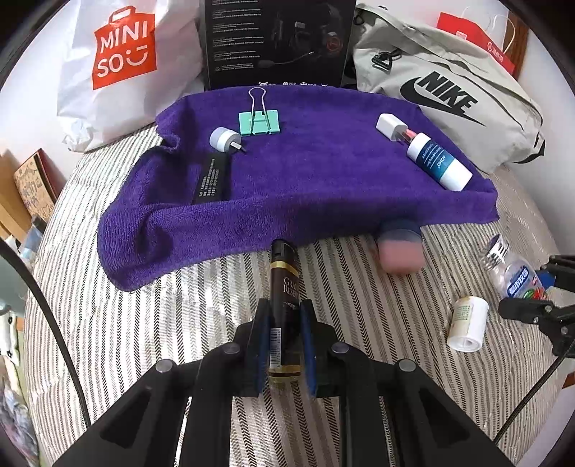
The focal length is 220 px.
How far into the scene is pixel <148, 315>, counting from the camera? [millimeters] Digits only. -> 118
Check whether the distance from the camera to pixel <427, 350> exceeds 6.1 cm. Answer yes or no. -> yes
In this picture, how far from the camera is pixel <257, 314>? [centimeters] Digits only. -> 10.3
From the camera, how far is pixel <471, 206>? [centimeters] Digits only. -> 15.0
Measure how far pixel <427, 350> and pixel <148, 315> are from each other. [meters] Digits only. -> 0.184
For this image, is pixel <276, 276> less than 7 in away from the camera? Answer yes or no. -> yes
